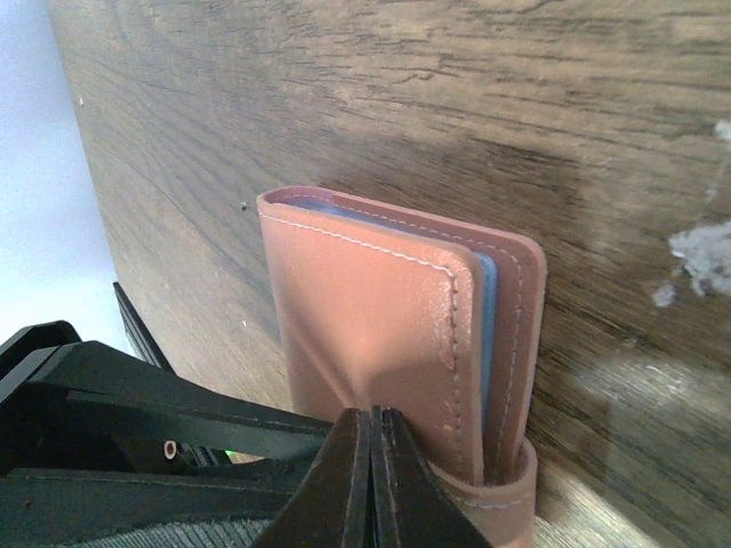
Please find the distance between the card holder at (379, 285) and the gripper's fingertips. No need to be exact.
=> Approximately 3 cm.
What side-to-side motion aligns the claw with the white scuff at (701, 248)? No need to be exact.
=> Right 4 cm.
